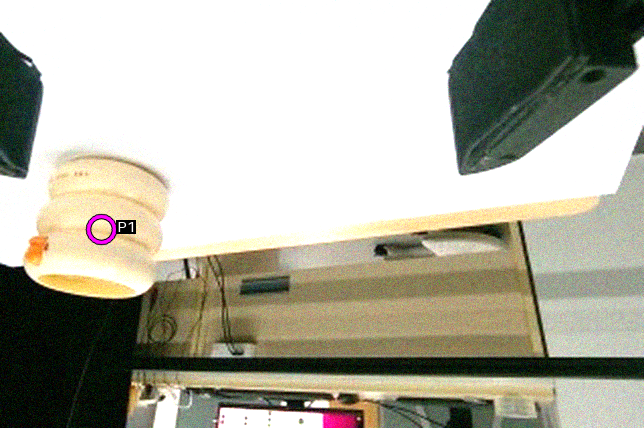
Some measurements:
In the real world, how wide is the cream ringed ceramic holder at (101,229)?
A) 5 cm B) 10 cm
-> B
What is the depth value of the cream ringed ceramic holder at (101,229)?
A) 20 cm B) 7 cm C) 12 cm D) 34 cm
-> D
